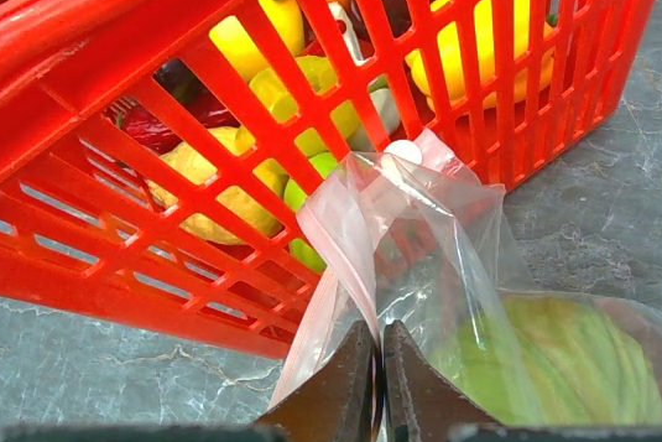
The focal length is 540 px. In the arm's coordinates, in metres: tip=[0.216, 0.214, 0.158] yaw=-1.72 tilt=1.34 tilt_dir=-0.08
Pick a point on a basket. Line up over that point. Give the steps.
Basket: pixel (12, 212)
Going straight down, the gripper lands at: (377, 330)
Offset right in the picture ≈ -0.077 m
Offset up in the picture ≈ 0.021 m
Picture right, in the arm's axes = (cos(yaw), sin(yaw)) = (cos(-1.72), sin(-1.72)) = (-0.149, -0.989)
Picture up, in the arm's axes = (-sin(yaw), cos(yaw)) = (0.989, -0.149)
Move = offset right × picture right + offset up × picture up = -0.077 × (-0.149, -0.989) + 0.021 × (0.989, -0.149) = (0.032, 0.073) m
New position = tip + move = (0.216, 0.214) + (0.032, 0.073) = (0.248, 0.287) m
Distance to move = √(0.032² + 0.073²) = 0.080 m
Lined up before moving (within 0.02 m)? 0.080 ≥ 0.02, so no
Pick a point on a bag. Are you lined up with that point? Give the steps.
Bag: pixel (558, 358)
Going straight down, the gripper lands at: (377, 330)
Offset right in the picture ≈ 0.050 m
Offset up in the picture ≈ 0.023 m (measured parallel to the ground, though from here the point appears below the landing spot)
Picture right, in the arm's axes = (cos(yaw), sin(yaw)) = (cos(-1.72), sin(-1.72)) = (-0.149, -0.989)
Picture up, in the arm's axes = (-sin(yaw), cos(yaw)) = (0.989, -0.149)
Move = offset right × picture right + offset up × picture up = 0.050 × (-0.149, -0.989) + 0.023 × (0.989, -0.149) = (0.015, -0.053) m
New position = tip + move = (0.216, 0.214) + (0.015, -0.053) = (0.231, 0.161) m
Distance to move = √(0.015² + (-0.053)²) = 0.055 m
Lined up (within 0.02 m)? 0.055 ≥ 0.02, so no
